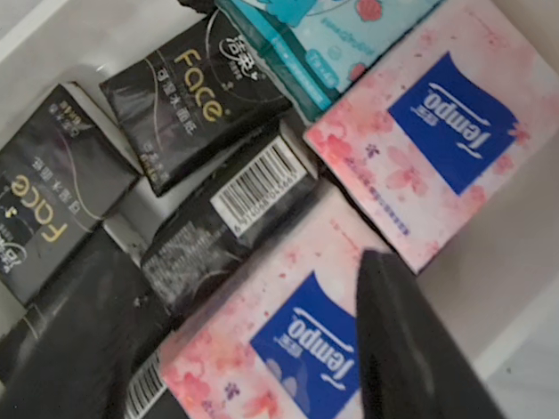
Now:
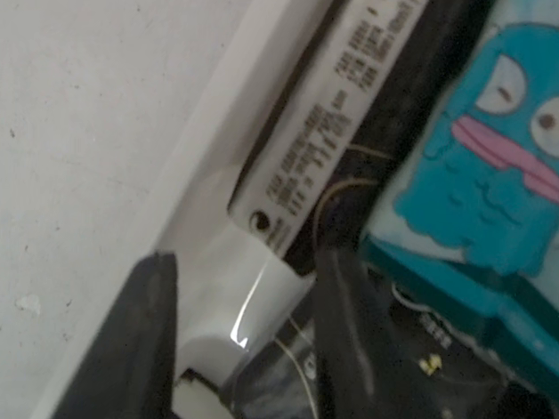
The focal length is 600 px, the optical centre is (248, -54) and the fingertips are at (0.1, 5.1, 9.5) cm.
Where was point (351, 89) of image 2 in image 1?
out of view
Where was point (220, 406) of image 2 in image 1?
[97, 89]
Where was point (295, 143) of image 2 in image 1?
out of view
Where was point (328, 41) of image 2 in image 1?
out of view
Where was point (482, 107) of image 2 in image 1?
out of view
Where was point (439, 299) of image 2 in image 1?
[248, 26]
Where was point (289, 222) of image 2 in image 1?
out of view
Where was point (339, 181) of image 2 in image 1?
out of view
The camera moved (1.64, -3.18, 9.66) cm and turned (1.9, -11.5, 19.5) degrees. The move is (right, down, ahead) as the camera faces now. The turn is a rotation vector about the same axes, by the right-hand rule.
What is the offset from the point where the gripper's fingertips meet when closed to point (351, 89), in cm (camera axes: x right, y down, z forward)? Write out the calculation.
Match in image 1: out of view, so can't triangulate
Depth by eye ≈ 11.0 cm
Right of the camera ≈ 1.9 cm
Down from the camera ≈ 2.4 cm
Offset = (right, down, depth) − fingertips = (1.9, 2.4, 11.0) − (0.1, 5.1, 9.5) = (1.8, -2.7, 1.5) cm
Between the fingers? no
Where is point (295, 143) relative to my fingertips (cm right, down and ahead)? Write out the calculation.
Match in image 1: out of view, so can't triangulate
Depth by eye ≈ 11.2 cm
Right of the camera ≈ 0.9 cm
Down from the camera ≈ 3.4 cm
Offset = (right, down, depth) − fingertips = (0.9, 3.4, 11.2) − (0.1, 5.1, 9.5) = (0.8, -1.7, 1.7) cm
Between the fingers? no
